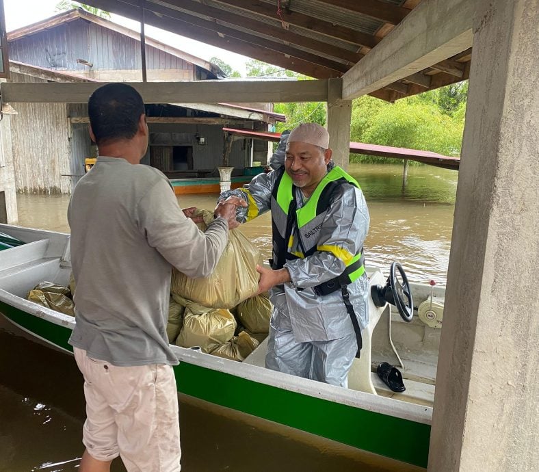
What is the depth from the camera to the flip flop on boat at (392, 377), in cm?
358.6
